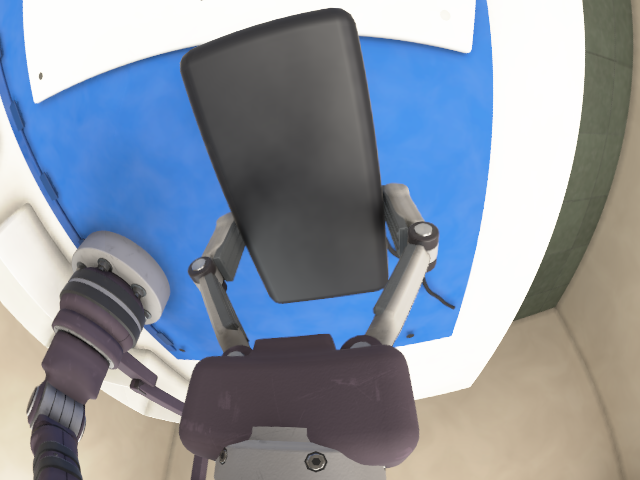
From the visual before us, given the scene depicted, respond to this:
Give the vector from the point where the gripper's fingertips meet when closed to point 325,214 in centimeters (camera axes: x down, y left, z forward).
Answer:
(-0.1, -0.7, -1.2)

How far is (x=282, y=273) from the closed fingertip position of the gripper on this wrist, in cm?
3.1

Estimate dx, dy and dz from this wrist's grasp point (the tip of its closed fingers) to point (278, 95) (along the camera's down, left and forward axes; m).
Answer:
(-0.042, 0.010, -0.042)

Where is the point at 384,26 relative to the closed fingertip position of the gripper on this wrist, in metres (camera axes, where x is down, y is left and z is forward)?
(-0.158, -0.055, 0.036)

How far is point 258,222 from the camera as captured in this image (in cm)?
12.0

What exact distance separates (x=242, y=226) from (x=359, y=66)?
0.275 feet

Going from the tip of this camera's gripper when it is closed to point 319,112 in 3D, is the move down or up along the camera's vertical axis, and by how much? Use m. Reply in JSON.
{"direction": "up", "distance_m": 0.036}

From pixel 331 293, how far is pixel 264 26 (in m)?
0.129

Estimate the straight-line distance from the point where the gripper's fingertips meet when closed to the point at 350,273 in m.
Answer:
0.034

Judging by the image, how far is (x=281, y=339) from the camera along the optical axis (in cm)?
6.6

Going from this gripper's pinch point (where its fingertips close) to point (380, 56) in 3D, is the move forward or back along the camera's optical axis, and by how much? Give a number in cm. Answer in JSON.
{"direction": "forward", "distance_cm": 6.1}

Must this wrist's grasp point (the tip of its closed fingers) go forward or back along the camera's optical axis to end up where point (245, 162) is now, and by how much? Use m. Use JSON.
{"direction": "back", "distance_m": 0.026}

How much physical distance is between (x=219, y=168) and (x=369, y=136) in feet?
0.202

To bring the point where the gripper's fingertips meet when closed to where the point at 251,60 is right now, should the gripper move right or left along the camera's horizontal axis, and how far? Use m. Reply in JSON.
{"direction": "left", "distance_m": 0.019}

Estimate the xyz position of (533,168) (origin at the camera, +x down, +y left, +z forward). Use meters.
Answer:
(-0.088, -0.262, 0.256)

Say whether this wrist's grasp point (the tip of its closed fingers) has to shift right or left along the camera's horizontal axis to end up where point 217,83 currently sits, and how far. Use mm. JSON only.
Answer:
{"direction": "left", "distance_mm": 33}

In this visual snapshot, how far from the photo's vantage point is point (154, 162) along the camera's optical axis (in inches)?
9.73

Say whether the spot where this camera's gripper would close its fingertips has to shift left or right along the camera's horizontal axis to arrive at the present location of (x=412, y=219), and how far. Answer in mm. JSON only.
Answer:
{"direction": "right", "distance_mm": 40}

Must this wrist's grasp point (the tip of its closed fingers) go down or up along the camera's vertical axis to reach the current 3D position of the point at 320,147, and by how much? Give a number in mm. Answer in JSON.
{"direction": "up", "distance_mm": 25}

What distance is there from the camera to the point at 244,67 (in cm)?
8.1
